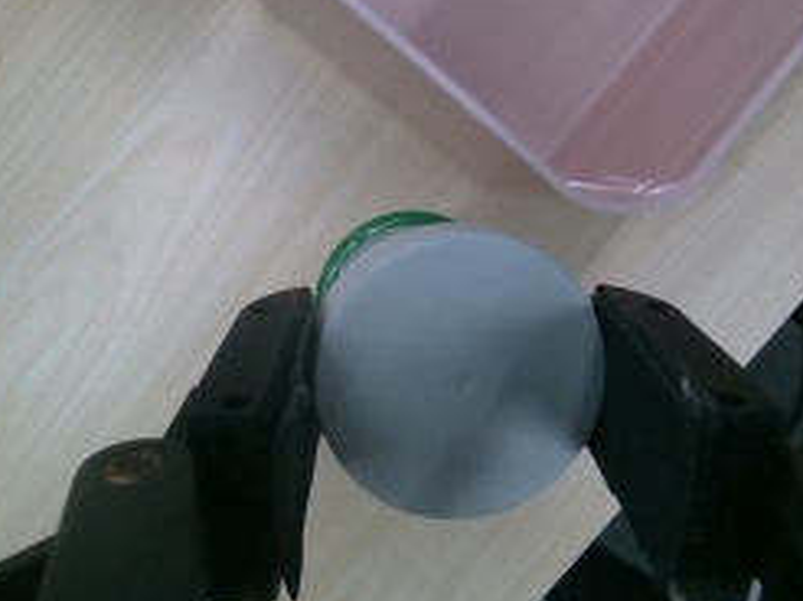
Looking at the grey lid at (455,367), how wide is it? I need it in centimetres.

My estimate is 4 centimetres.

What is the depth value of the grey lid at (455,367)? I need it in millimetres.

It's about 94 millimetres away.

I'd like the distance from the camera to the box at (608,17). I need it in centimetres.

It's roughly 28 centimetres from the lens.

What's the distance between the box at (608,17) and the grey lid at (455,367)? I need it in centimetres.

Around 24 centimetres, point to point.

